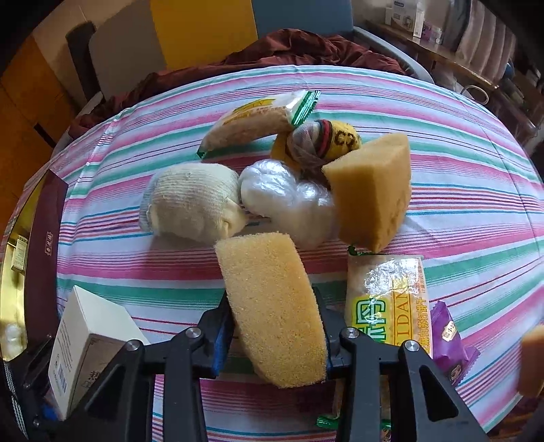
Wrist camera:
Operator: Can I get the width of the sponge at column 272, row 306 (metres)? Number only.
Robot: 0.032
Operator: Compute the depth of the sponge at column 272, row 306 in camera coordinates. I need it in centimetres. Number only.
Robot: 7.6
